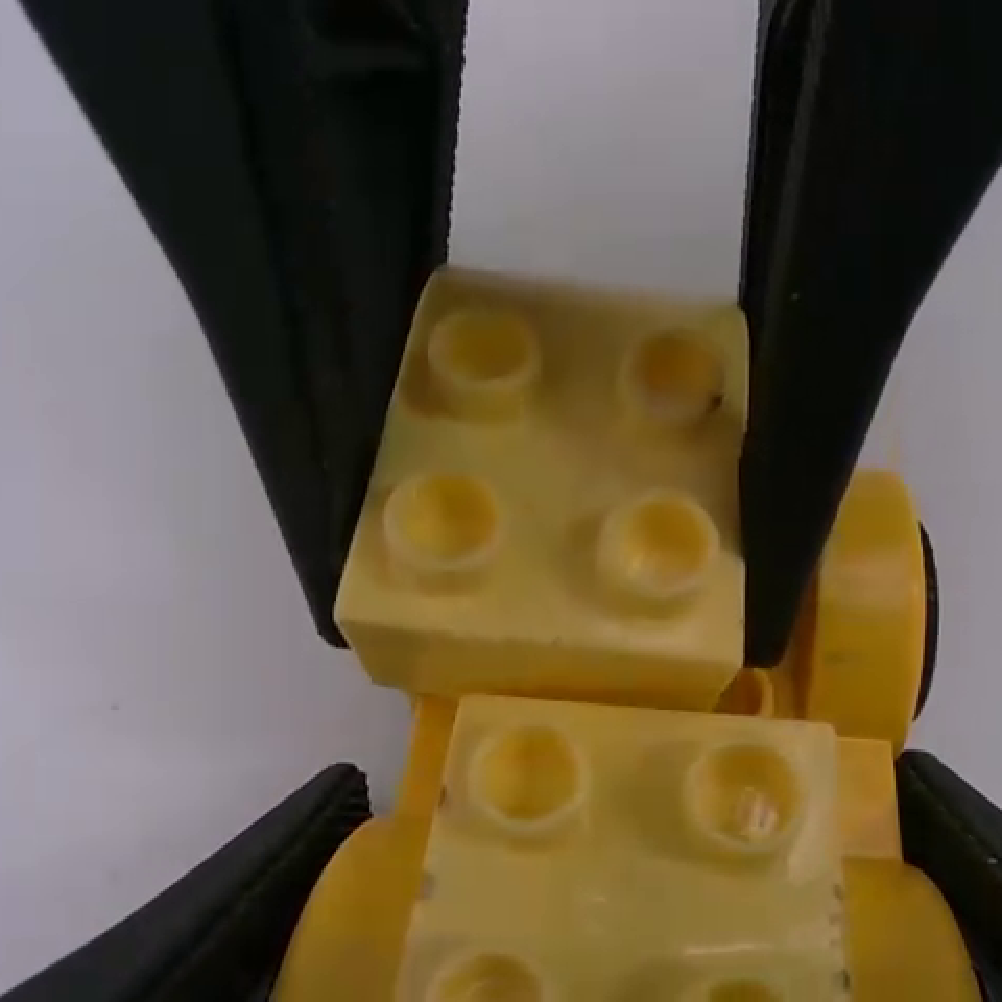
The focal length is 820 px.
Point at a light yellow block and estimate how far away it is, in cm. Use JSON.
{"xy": [545, 552], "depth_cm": 6.9}
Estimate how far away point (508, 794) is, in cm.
6.4
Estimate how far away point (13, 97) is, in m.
0.203
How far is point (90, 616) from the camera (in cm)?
11.9
